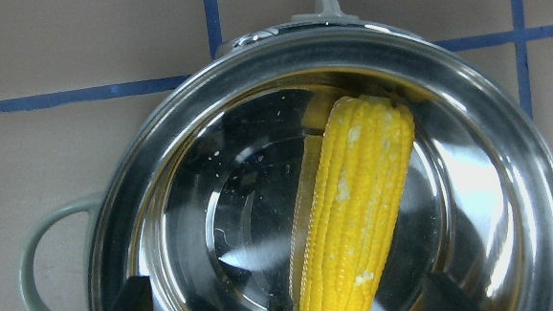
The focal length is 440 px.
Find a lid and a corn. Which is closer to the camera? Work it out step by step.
Lid: pixel (205, 213), depth ≈ 29.2 cm
Corn: pixel (368, 135), depth ≈ 24.9 cm
Comparison: 24.9 < 29.2
Answer: corn
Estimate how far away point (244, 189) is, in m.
0.298
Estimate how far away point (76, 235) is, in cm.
33.3
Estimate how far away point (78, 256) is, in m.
0.334
